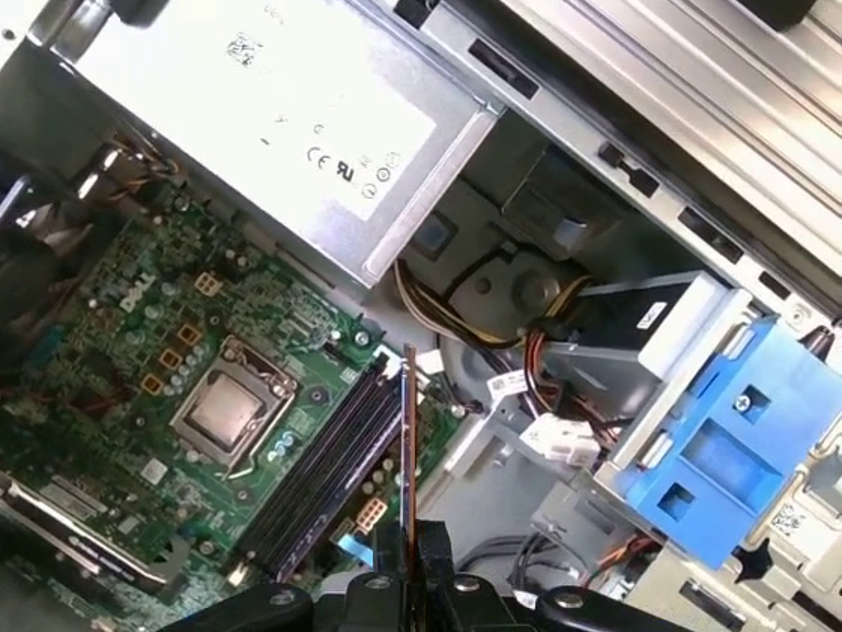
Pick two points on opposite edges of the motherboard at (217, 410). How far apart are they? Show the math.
Actual size ~ 25.1 cm
Edge pixels: (17, 569), (343, 312)
Size in the image = sqrt((343 - 17)**2 + (569 - 312)**2) = 415 px
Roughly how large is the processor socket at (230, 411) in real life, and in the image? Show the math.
Actual size ~ 6.8 cm
Edge pixels: (202, 453), (267, 359)
Size in the image = sqrt((267 - 202)**2 + (453 - 359)**2) = 114 px
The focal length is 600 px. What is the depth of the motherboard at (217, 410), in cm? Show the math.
Distance = focal length * actual size / size in the image = 600 * 25.1 / 415 = 36.3 cm
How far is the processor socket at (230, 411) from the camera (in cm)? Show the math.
Distance = focal length * actual size / size in the image = 600 * 6.8 / 114 = 35.8 cm
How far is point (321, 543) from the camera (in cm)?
35.3
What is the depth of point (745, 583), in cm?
22.0
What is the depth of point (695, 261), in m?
0.214
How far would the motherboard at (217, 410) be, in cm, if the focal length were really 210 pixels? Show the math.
Distance = focal length * actual size / size in the image = 210 * 25.1 / 415 = 12.7 cm
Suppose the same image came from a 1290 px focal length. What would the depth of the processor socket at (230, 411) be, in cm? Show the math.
Distance = focal length * actual size / size in the image = 1290 * 6.8 / 114 = 76.9 cm
